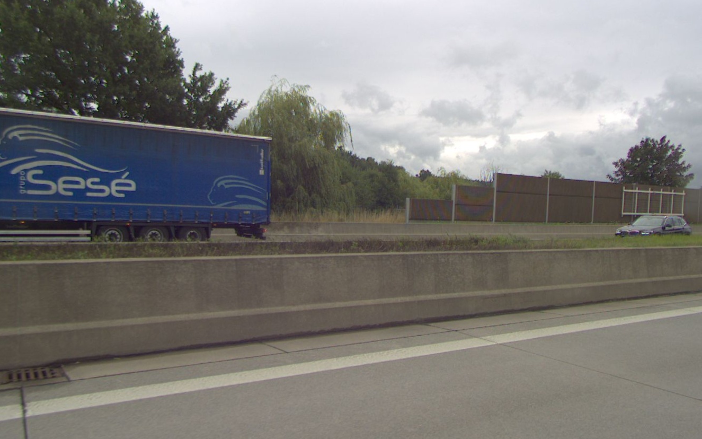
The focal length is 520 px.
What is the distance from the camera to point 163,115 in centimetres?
2842

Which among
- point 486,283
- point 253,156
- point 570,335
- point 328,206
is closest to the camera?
point 570,335

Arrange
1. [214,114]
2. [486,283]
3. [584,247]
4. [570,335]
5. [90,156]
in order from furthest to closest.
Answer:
[214,114]
[90,156]
[584,247]
[486,283]
[570,335]

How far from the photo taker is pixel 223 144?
59.6ft

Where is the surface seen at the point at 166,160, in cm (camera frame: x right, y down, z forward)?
(-621, -189, 1708)

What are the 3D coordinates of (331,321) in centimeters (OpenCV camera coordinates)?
(-26, 129, 689)

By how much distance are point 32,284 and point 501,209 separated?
36707 millimetres

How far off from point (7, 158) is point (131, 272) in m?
11.9

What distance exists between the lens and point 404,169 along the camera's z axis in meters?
60.3

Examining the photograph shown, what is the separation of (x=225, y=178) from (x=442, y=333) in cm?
1327

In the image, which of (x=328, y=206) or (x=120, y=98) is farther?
(x=328, y=206)

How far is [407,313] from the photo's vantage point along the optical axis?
762 cm

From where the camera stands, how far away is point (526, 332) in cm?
688

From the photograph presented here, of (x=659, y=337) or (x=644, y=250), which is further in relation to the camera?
(x=644, y=250)

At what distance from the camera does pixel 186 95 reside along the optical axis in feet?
96.4

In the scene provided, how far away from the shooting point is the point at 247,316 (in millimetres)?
6189

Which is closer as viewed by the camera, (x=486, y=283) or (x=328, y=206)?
(x=486, y=283)

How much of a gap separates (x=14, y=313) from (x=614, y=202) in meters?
49.8

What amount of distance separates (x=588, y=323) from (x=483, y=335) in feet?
6.41

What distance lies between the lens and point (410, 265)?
25.3 feet

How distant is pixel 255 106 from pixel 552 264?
100ft

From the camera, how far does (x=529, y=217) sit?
40877 millimetres

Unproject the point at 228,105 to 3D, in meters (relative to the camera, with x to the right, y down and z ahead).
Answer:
(-7.25, -6.47, 30.24)
